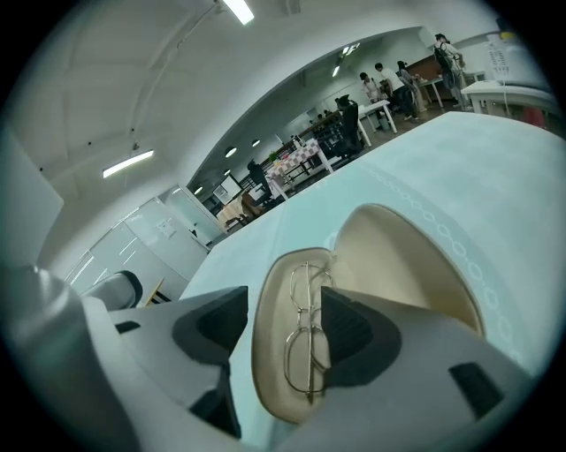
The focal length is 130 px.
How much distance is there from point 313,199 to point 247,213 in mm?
3014

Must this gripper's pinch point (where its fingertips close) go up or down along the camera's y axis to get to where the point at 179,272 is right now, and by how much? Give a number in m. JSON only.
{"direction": "down", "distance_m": 1.090}

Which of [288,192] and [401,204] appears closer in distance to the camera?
[401,204]

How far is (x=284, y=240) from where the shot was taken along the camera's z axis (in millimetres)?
286

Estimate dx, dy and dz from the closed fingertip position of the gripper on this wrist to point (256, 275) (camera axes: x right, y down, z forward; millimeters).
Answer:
(-48, 52, 151)

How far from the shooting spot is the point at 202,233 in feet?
13.746

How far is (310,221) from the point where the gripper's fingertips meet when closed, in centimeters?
19.4

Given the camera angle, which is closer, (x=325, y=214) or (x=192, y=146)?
(x=325, y=214)

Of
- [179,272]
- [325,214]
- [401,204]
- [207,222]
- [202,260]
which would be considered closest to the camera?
[401,204]

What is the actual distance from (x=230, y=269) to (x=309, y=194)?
31.2cm

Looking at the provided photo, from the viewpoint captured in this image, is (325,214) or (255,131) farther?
(255,131)

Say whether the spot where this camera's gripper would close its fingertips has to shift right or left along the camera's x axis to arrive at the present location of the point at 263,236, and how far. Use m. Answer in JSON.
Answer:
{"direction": "left", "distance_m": 0.050}

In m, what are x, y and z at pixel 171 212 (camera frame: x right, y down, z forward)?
(-2.932, -0.306, 2.893)

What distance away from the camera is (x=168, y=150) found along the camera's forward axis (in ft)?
9.427

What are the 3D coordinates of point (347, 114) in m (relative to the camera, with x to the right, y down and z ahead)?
(0.780, -1.341, 1.264)

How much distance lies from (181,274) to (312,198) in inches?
141.58

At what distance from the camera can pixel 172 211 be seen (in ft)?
10.041

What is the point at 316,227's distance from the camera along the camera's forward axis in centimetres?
25.0

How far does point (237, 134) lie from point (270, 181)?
11.537ft

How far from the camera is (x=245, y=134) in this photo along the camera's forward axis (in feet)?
13.663

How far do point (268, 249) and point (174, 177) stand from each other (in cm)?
459.5

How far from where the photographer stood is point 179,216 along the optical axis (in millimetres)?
3238

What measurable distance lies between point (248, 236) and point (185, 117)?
4.013 meters

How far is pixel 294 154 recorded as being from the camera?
1.824 metres

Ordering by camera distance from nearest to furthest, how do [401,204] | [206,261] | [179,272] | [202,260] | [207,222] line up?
[401,204] < [206,261] < [179,272] < [202,260] < [207,222]

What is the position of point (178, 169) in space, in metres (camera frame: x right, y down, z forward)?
(-3.142, -1.650, 3.231)

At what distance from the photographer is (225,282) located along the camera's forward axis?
12.45 inches
